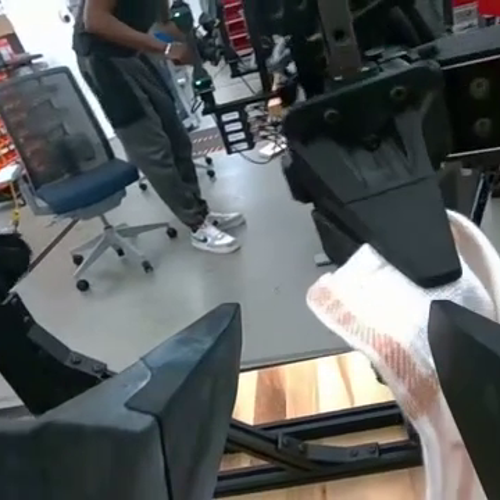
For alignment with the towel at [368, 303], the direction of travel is right.
